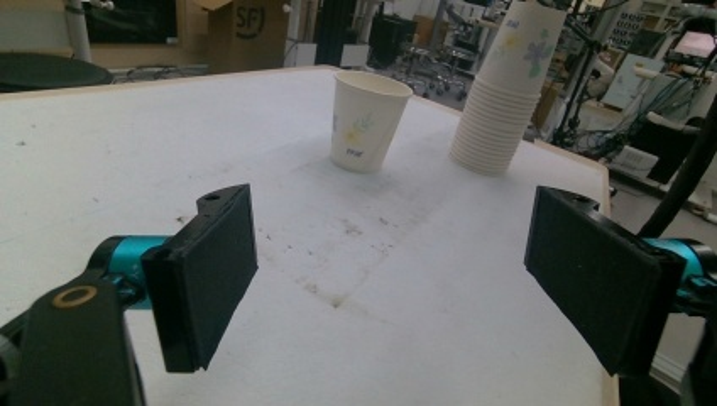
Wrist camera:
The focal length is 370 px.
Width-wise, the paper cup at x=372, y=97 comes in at 6 centimetres.
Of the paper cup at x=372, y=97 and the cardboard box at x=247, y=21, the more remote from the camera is the cardboard box.
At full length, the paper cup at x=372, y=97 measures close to 10 centimetres.
